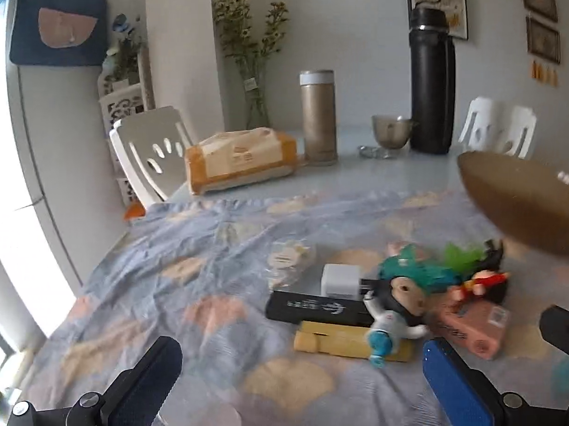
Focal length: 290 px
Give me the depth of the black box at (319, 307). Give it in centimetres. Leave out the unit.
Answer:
21.4
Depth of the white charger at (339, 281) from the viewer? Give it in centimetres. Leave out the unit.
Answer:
21.8
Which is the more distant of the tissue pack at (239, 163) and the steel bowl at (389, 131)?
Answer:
steel bowl
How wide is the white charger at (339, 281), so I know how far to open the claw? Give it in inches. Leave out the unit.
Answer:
1.2
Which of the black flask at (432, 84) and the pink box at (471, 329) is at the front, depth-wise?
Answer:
pink box
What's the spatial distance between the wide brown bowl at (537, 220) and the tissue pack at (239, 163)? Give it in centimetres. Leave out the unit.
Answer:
43.7
